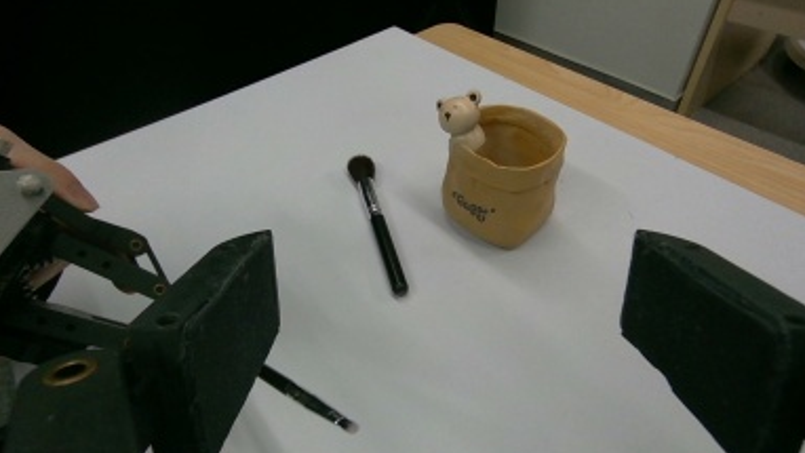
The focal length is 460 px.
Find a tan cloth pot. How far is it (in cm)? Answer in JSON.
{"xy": [498, 184], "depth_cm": 29.6}
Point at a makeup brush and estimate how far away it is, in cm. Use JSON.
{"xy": [359, 163], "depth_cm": 39.7}
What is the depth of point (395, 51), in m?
0.576
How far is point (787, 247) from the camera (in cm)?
32.2
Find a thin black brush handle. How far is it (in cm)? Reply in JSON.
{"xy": [378, 222], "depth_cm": 35.2}
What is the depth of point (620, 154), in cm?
40.6
